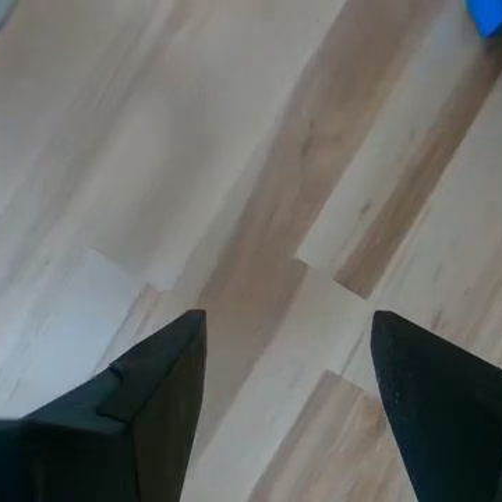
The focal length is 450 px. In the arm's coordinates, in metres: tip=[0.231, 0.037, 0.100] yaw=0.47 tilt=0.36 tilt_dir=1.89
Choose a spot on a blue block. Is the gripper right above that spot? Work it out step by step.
Blue block: at (501, 21)
Where the gripper would land: (264, 295)
Offset right in the picture ≈ 0.110 m
Offset up in the picture ≈ 0.129 m
Picture right, in the arm's axes = (cos(yaw), sin(yaw)) = (cos(0.47), sin(0.47)) = (0.892, 0.453)
Picture up, in the arm's axes = (-sin(yaw), cos(yaw)) = (-0.453, 0.892)
Move = offset right × picture right + offset up × picture up = 0.110 × (0.892, 0.453) + 0.129 × (-0.453, 0.892) = (0.040, 0.165) m
Target = tip + move = (0.231, 0.037) + (0.040, 0.165) = (0.271, 0.202) m
Length of the move = √(0.040² + 0.165²) = 0.170 m
Lined up (within 0.02 m)? 0.170 ≥ 0.02, so no
